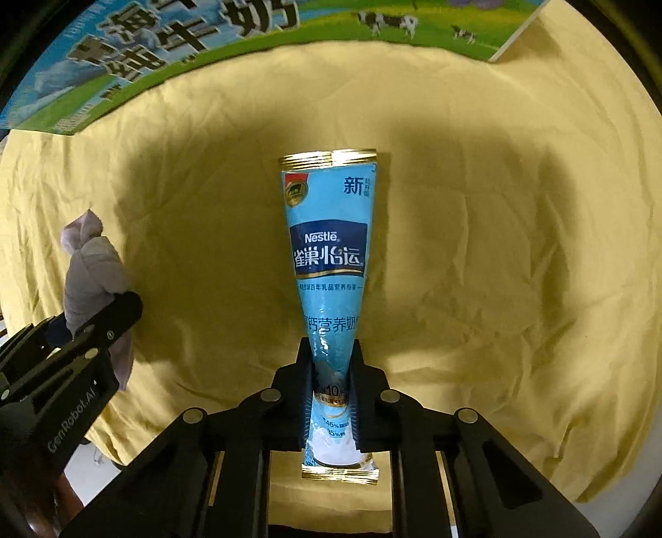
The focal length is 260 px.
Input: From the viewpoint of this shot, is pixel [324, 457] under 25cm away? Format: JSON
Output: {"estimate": true}
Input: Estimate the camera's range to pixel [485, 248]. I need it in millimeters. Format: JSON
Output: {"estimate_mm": 124}
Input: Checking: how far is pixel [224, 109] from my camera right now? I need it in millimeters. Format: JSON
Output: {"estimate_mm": 118}
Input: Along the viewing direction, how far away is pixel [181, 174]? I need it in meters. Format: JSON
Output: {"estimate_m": 0.130}
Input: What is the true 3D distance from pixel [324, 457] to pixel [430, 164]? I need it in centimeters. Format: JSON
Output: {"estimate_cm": 16.5}
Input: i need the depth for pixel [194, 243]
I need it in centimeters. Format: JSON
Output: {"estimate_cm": 13.8}
